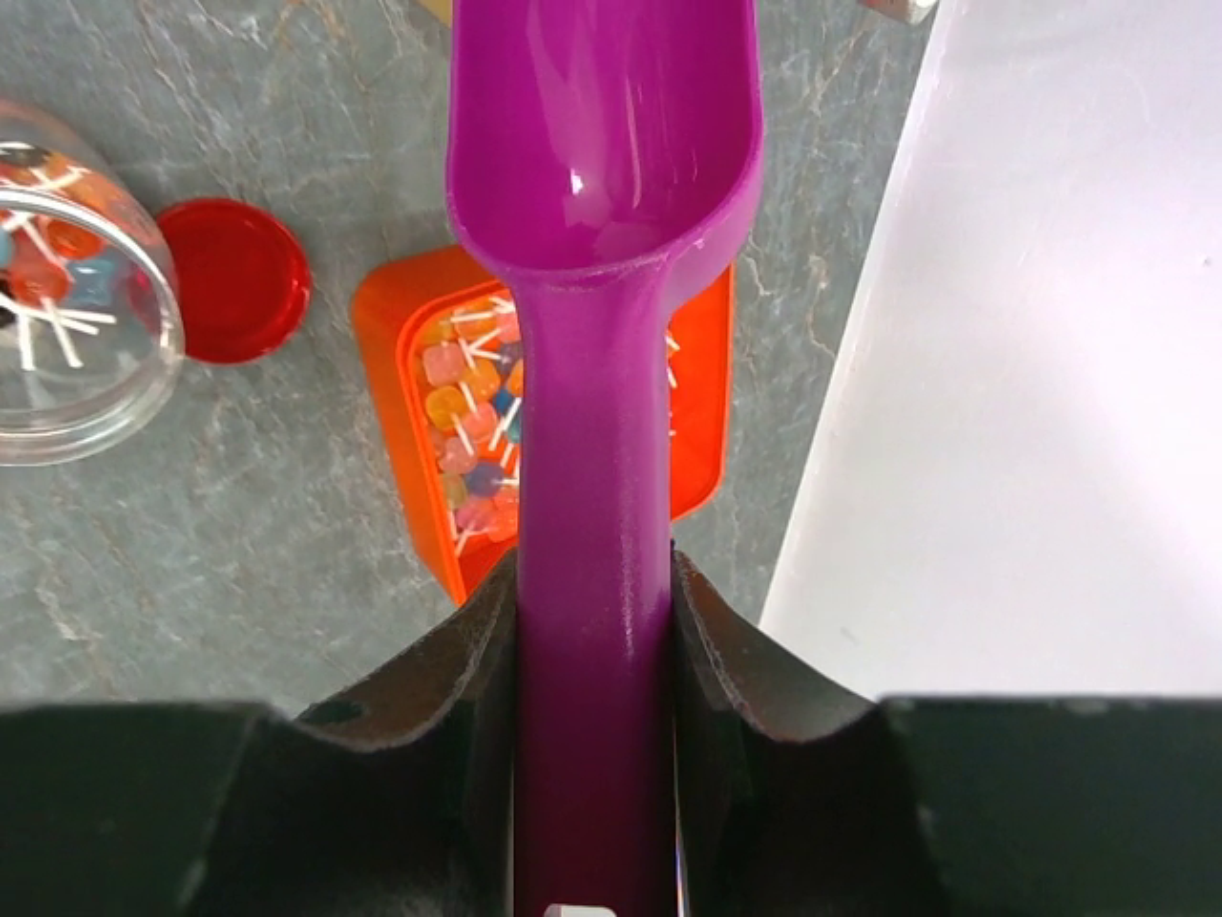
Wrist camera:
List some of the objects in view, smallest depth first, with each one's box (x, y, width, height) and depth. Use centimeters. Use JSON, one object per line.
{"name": "lollipop", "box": [46, 220, 59, 40], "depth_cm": 22.6}
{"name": "red lid", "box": [157, 199, 154, 166], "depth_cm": 30.0}
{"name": "orange plastic container", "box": [353, 246, 380, 358], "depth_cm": 31.1}

